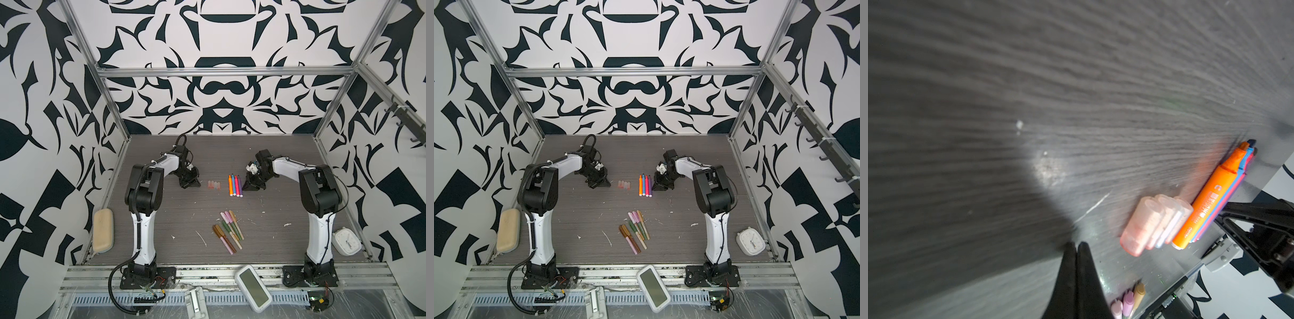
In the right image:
At its longest, the orange pen at [1206, 204] measures roughly 121 millimeters.
